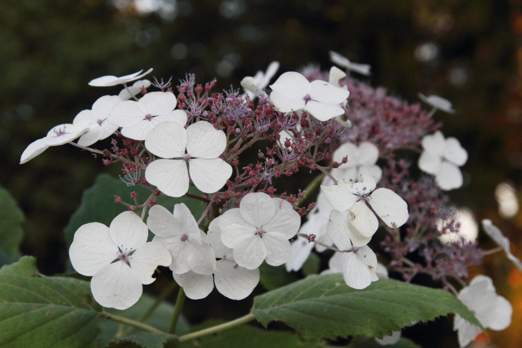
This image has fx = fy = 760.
**Question:** Width of the white petal at <92, 249> please. No need to be exact.
**Answer:** 0.02 m

**Question:** Could you tell me the width of the white sterile floret at <117, 259>? No need to be exact.
**Answer:** 0.03 m

**Question:** Check which of the green leaf at <354, 307> and the white sterile floret at <117, 259> is farther from the camera.
**Answer:** the green leaf

